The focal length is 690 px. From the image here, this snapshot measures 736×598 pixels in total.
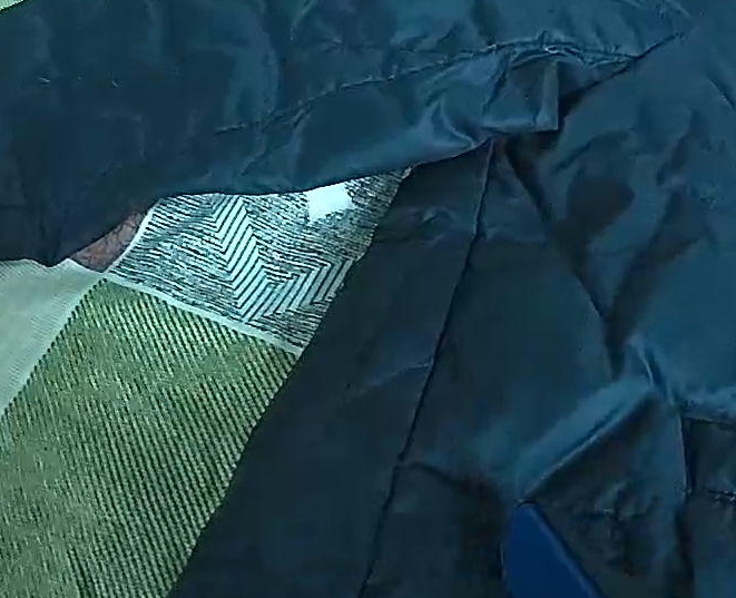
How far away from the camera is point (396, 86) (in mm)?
212

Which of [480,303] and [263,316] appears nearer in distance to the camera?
[480,303]

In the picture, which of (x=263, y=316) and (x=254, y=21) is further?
(x=254, y=21)

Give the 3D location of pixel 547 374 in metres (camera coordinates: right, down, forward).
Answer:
(0.040, 0.016, 0.147)

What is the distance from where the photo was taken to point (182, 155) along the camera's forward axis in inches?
8.61

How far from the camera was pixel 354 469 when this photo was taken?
0.137 meters

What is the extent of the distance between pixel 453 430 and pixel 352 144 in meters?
0.102

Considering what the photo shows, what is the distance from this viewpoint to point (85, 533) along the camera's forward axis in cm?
15.8

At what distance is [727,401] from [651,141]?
0.288 ft

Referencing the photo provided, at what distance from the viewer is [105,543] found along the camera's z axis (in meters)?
0.157

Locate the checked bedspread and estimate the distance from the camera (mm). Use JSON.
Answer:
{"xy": [42, 445], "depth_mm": 173}

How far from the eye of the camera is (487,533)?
0.414 feet

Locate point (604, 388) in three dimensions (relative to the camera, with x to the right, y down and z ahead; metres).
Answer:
(0.052, 0.019, 0.144)

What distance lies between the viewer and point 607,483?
0.131 m

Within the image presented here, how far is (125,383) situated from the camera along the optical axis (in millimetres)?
185

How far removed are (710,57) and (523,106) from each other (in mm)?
87

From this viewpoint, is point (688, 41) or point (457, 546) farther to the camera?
point (688, 41)

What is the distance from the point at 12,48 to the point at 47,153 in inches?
3.02
